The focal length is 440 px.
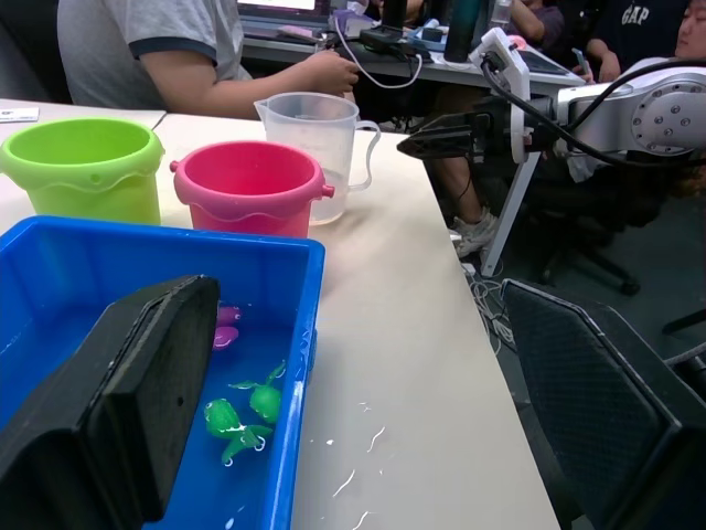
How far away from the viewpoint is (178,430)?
7.0 cm

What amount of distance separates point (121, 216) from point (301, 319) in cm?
20.6

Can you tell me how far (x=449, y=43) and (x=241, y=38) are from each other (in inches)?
25.84

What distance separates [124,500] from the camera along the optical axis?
5.8cm

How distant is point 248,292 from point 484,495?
19.3 centimetres

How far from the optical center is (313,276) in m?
0.260

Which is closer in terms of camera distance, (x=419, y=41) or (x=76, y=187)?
(x=76, y=187)

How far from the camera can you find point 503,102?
0.372 metres

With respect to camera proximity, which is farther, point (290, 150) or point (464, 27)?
point (464, 27)

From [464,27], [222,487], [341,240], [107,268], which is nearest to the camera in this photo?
[222,487]

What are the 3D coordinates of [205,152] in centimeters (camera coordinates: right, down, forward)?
(-11.9, -9.2, 36.1)

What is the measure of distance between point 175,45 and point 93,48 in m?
0.173

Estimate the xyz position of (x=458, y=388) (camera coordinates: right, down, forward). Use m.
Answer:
(0.077, 0.087, 0.303)

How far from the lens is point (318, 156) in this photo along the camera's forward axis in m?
0.414

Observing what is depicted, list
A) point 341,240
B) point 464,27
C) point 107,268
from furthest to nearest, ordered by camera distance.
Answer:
1. point 464,27
2. point 341,240
3. point 107,268

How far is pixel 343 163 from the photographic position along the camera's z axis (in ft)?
1.407

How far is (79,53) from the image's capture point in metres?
0.766

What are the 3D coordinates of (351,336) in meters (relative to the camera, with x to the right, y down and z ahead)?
(0.002, 0.056, 0.334)

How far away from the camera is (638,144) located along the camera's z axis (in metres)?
0.332

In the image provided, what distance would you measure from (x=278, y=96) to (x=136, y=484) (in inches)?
17.31

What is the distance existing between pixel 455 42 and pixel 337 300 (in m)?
1.114

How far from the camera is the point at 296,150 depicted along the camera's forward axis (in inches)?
14.97

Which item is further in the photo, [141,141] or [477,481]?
[141,141]
